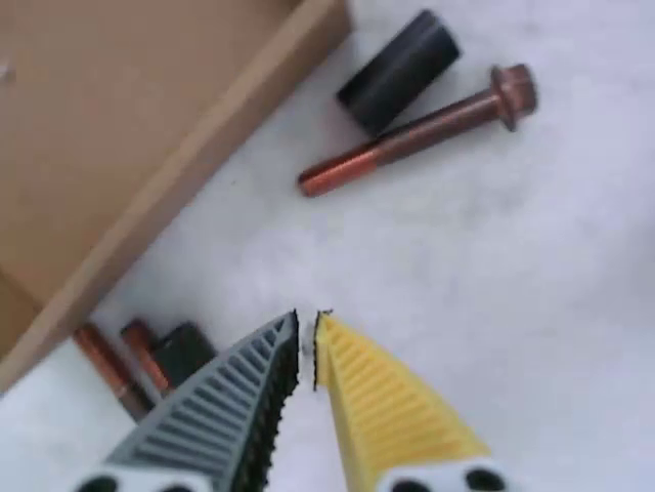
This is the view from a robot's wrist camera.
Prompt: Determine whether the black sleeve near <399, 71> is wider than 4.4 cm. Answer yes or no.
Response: No.

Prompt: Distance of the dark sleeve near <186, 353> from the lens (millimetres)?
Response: About 185 mm.

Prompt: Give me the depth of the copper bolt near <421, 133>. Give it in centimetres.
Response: About 15.8 cm.

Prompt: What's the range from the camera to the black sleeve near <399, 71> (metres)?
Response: About 0.152 m.

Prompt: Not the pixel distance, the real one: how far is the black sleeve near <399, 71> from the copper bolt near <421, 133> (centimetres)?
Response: About 2.2 cm.

